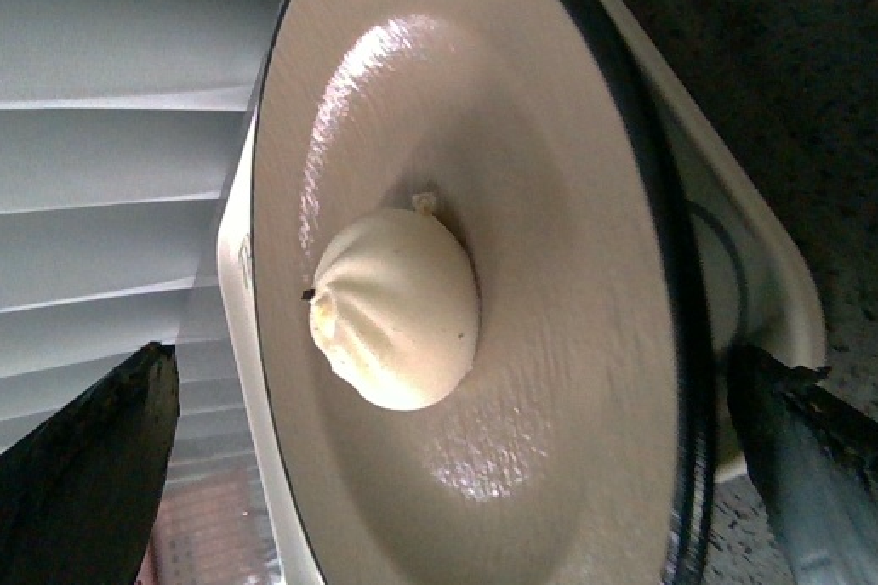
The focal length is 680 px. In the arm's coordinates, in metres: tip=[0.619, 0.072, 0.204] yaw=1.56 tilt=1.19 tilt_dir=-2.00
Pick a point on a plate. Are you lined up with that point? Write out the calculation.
Plate: pixel (450, 62)
Spot straight below the gripper: (752, 315)
Offset right in the picture ≈ -0.074 m
Offset up in the picture ≈ 0.051 m
Picture right, in the arm's axes = (cos(yaw), sin(yaw)) = (cos(1.56), sin(1.56)) = (0.011, 1.000)
Picture up, in the arm's axes = (-sin(yaw), cos(yaw)) = (-1.000, 0.011)
Move = offset right × picture right + offset up × picture up = -0.074 × (0.011, 1.000) + 0.051 × (-1.000, 0.011) = (-0.052, -0.073) m
New position = tip + move = (0.619, 0.072) + (-0.052, -0.073) = (0.567, -0.001) m
Distance to move = √((-0.052)² + (-0.073)²) = 0.090 m
Lined up (within 0.02 m)? 0.090 ≥ 0.02, so no
